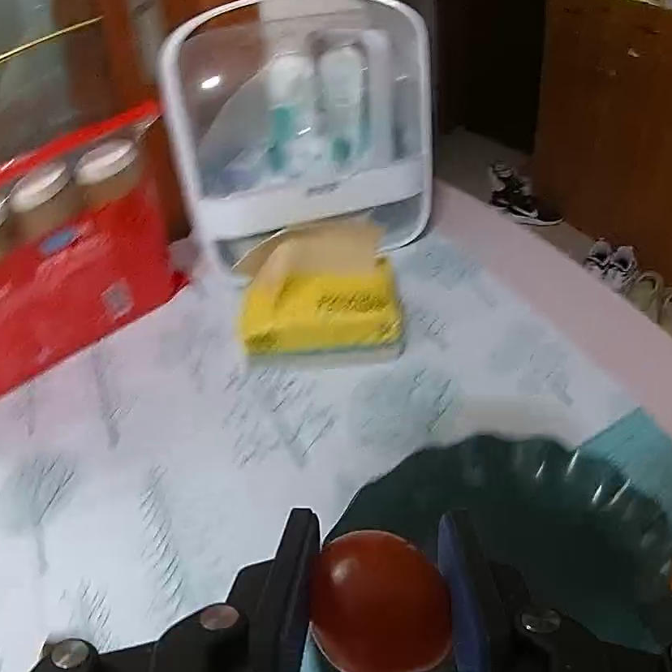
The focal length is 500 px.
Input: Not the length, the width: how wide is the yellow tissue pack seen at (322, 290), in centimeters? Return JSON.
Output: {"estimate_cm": 13}
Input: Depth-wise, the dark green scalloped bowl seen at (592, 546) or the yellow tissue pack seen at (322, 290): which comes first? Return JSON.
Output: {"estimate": "dark green scalloped bowl"}
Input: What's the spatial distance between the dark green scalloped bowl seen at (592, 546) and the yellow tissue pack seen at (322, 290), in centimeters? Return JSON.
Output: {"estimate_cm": 29}
